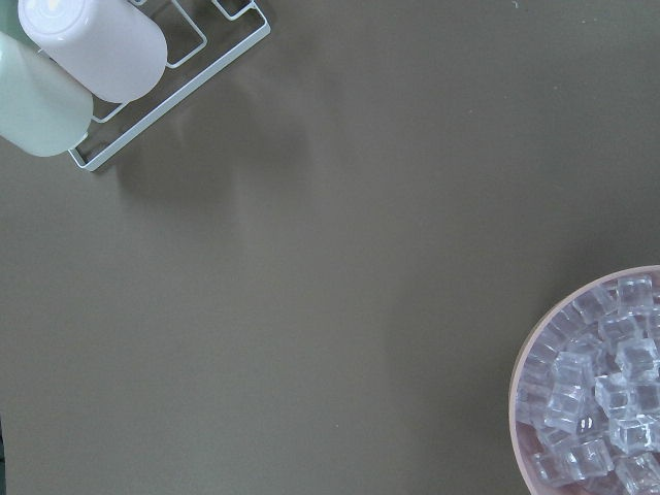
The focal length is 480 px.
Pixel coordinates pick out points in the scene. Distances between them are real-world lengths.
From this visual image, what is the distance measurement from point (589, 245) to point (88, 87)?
0.426 meters

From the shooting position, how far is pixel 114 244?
468 millimetres

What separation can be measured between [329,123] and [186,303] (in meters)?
0.217

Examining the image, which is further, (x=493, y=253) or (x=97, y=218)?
(x=97, y=218)

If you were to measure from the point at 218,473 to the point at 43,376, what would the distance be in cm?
19.8

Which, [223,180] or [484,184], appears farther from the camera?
[223,180]

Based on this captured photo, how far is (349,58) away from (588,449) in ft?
1.237

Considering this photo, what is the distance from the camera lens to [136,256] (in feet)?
1.521

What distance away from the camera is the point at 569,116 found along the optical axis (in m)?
0.417

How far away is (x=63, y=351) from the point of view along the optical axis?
18.39 inches

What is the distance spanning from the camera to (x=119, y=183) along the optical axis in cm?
47.2

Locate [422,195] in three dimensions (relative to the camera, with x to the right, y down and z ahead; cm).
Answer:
(8.2, -4.9, 43.0)

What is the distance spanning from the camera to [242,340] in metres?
0.443

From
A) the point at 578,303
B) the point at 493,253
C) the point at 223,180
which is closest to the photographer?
the point at 578,303

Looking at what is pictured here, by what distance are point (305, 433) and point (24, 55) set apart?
0.368 metres

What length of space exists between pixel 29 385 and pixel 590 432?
497mm

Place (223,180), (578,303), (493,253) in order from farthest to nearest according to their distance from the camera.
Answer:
(223,180) > (493,253) > (578,303)

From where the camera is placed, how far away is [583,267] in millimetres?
407

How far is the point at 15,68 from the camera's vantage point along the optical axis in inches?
12.88

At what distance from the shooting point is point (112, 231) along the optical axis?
46.9cm

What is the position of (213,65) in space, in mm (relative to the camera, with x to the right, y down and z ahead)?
(-111, -176, 456)

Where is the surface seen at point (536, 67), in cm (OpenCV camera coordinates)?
(18.3, -16.2, 42.4)
